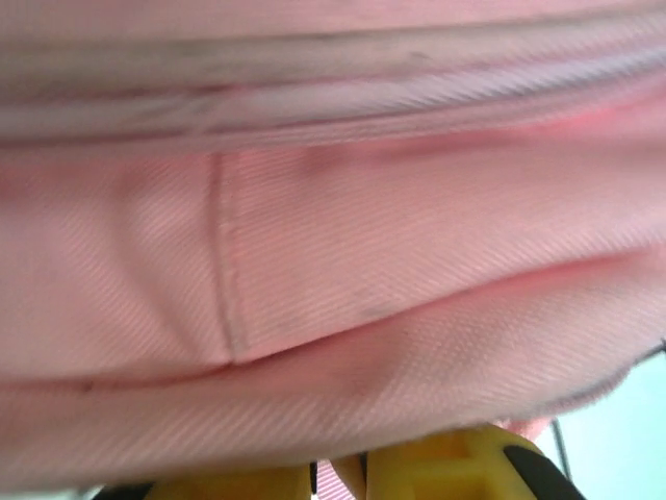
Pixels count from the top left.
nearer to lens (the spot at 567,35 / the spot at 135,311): spot at 135,311
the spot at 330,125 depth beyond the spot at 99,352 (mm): 24
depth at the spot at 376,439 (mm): 61
